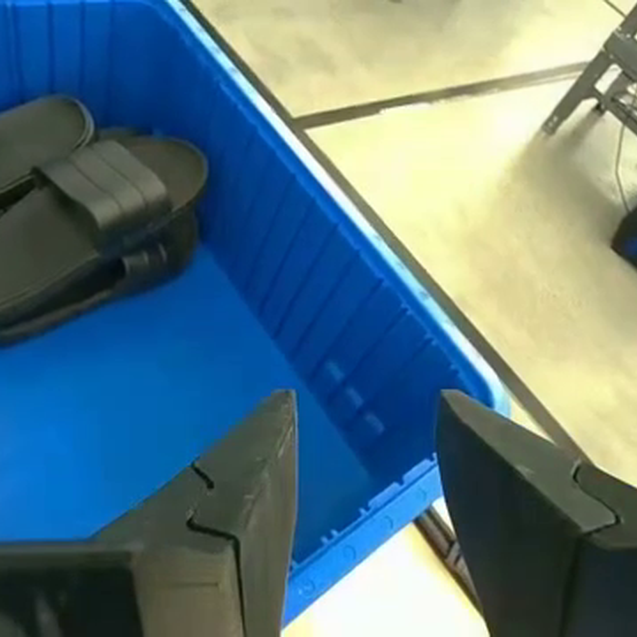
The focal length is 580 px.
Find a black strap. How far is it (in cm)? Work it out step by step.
Pixel: (112, 188)
Endpoints: (80, 151), (146, 236)
Span in pixels = √((146 - 80)² + (236 - 151)²) = 108 px
Physical span ≈ 9.9 cm
Distance = focal length · physical span / span in pixels = 580 · 9.9 / 108 = 53.2 cm
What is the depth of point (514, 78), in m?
3.227
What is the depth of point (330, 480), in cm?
56.7
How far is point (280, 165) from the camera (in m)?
0.530
